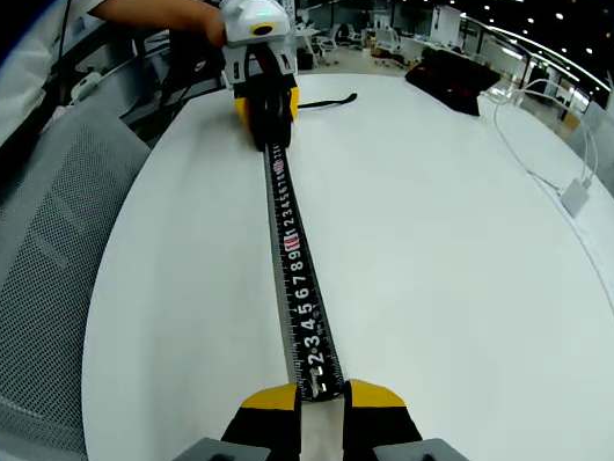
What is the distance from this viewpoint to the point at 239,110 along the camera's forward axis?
0.29 meters

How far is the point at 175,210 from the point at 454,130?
15.91 inches

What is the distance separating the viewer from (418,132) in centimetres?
30.3

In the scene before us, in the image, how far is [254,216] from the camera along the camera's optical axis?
203mm

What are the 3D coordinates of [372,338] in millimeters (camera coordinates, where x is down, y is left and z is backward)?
(64, -39, -132)

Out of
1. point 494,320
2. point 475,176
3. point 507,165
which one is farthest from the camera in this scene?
point 507,165

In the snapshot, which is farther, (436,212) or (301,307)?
(436,212)

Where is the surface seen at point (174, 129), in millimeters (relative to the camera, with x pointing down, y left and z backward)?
(-191, 241, -373)

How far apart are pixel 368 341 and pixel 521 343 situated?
124 mm

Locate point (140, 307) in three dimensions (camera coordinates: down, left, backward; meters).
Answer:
(0.054, 0.130, -0.151)

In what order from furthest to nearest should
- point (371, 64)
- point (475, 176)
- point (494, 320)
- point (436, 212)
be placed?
point (371, 64), point (475, 176), point (436, 212), point (494, 320)

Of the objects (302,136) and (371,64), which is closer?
(302,136)

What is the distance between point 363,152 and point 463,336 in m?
0.21

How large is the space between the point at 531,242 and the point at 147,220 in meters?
0.39

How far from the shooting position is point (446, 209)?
201 mm

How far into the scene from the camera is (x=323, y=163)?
248 mm

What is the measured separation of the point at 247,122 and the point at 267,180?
11.6 centimetres

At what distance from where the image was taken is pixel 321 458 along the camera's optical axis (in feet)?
0.29

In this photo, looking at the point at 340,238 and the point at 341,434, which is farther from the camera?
the point at 340,238

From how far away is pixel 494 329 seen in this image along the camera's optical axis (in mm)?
125

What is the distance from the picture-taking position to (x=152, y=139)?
3.914ft

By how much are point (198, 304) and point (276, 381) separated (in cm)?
7.5

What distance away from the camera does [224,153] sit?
0.918 ft
